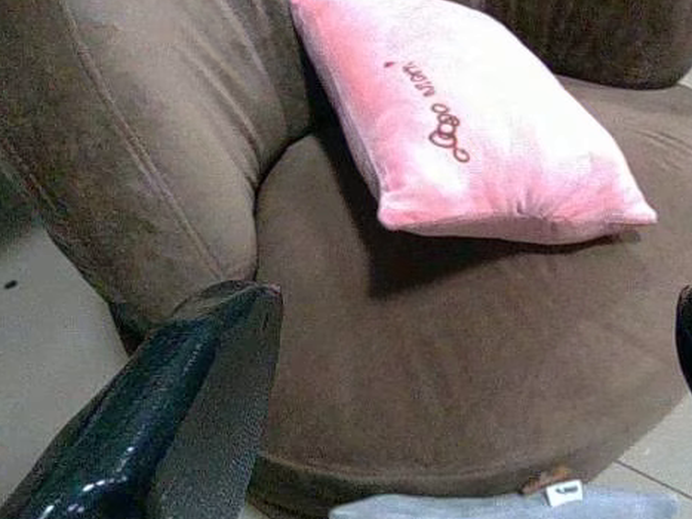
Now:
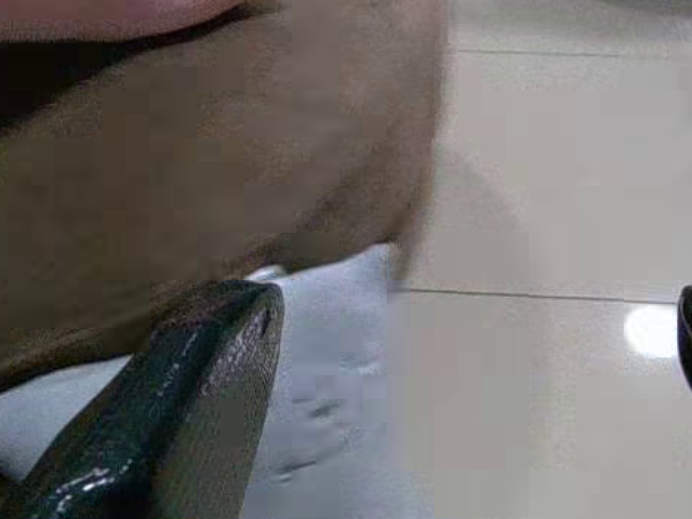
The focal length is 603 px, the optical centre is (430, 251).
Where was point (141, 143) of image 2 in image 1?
[510, 339]
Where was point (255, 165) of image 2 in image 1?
[589, 386]
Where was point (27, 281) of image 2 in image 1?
[403, 424]
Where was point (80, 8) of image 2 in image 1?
[511, 231]
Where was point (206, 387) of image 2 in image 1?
on the gripper
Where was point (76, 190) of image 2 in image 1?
[455, 363]
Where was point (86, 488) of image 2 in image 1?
on the gripper
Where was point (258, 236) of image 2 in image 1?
[571, 446]
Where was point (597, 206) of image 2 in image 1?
out of view
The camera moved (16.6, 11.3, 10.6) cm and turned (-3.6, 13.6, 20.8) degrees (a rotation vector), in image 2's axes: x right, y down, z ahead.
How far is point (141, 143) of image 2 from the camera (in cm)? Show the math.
Match in image 1: (510, 339)
Lens distortion: small
With the camera's turn undone = (510, 339) rotated by (3.6, -13.6, -20.8) degrees = (388, 293)
Parallax in x = 388 - 141 = 247 px
Pixels from centre = 388 - 430 = -42 px
Depth = (focal length * move right - pixels from centre * move ahead) / parallax = (603 * 16.6 - (-42) * 10.6) / 247 = (10009.8 - (-445.2)) / 247 = 10455 / 247 = 42.3 cm
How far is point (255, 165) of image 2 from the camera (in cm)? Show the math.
Match in image 1: (589, 386)
Lens distortion: small
With the camera's turn undone = (589, 386) rotated by (3.6, -13.6, -20.8) degrees = (473, 306)
Parallax in x = 473 - 255 = 218 px
Pixels from centre = 473 - 430 = 43 px
Depth = (focal length * move right - pixels from centre * move ahead) / parallax = (603 * 16.6 - 43 * 10.6) / 218 = (10009.8 - 455.8) / 218 = 9554 / 218 = 43.8 cm
